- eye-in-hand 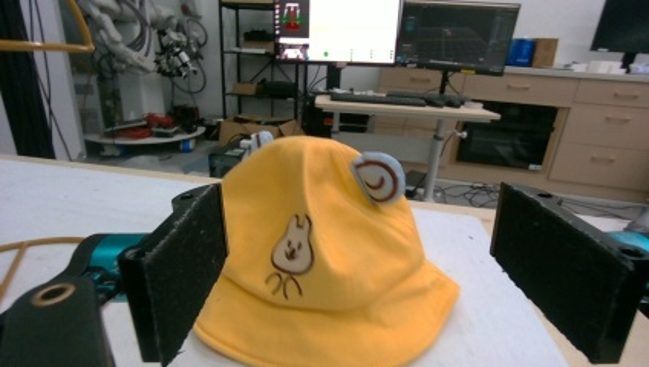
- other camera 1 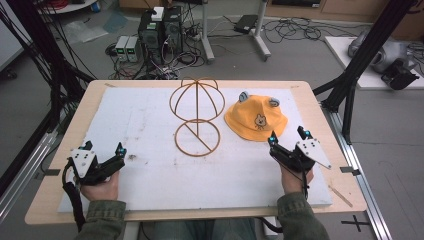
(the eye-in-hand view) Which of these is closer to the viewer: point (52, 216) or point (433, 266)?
point (433, 266)
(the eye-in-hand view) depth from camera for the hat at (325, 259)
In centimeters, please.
20.1
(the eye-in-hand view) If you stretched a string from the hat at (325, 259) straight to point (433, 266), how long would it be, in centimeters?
10.9
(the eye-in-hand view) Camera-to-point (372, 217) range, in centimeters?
24.4
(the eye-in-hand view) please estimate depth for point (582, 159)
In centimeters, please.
231.8
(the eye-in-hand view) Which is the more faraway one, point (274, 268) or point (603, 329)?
point (274, 268)
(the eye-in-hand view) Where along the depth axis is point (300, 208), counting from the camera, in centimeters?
22.4
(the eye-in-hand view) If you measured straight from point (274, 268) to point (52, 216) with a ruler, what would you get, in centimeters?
30.4
